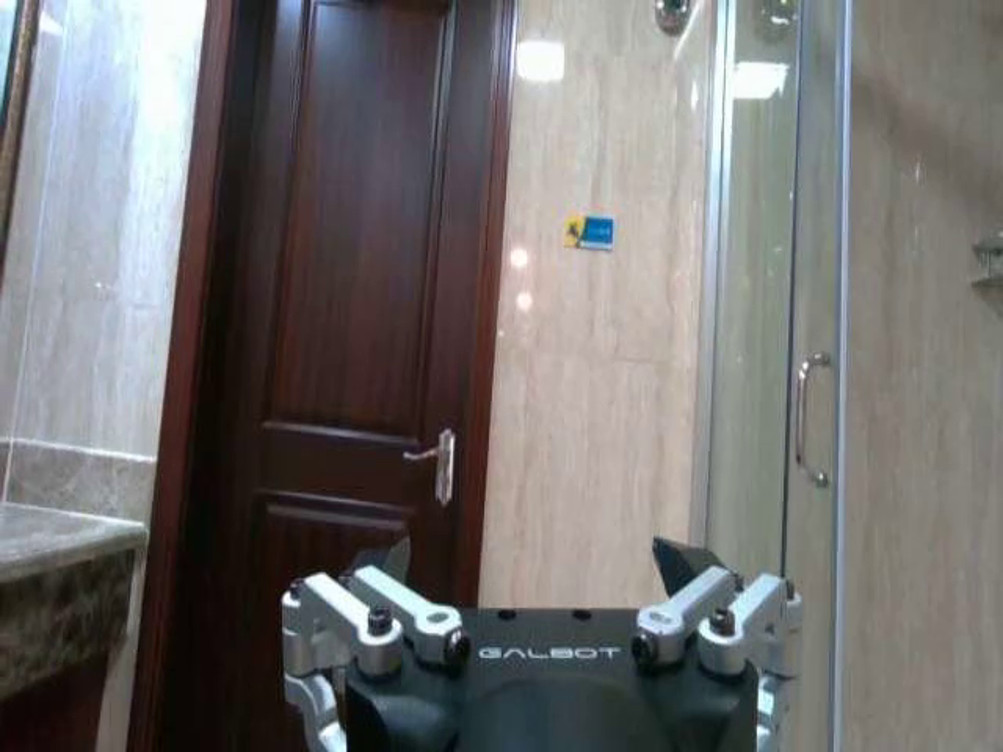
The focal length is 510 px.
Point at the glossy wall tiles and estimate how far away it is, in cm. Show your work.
Pixel: (541, 65)
Edge pixels: (502, 296), (698, 308)
Size in the image = √((698 − 502)² + (308 − 296)²) = 196 px
True size ≈ 46.4 cm
Distance = focal length × true size ÷ size in the image = 510 × 46.4 ÷ 196 = 120.7 cm
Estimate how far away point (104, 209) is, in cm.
128.6
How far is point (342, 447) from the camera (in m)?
1.316
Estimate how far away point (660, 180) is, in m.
1.233
